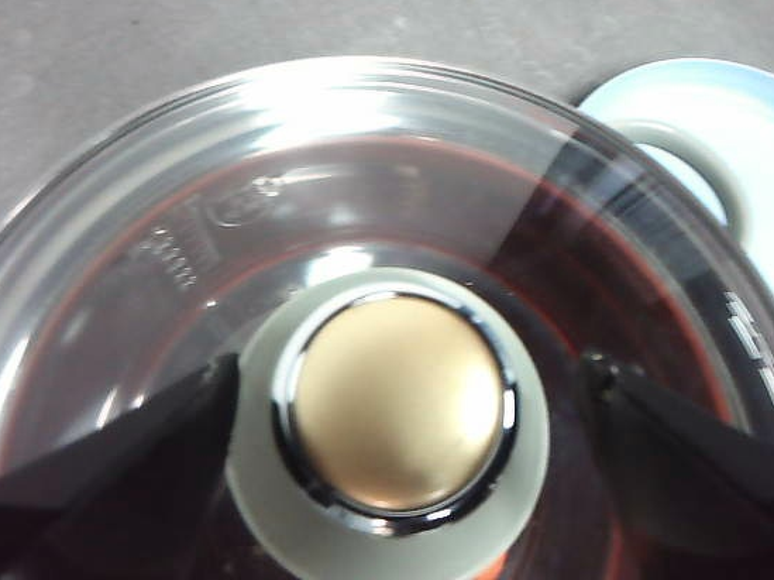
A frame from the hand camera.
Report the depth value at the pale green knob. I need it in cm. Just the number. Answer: 11.5
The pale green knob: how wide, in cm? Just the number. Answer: 3.8
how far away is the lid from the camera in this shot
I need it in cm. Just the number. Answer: 22.1
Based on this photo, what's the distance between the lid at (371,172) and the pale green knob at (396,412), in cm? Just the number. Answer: 12.0
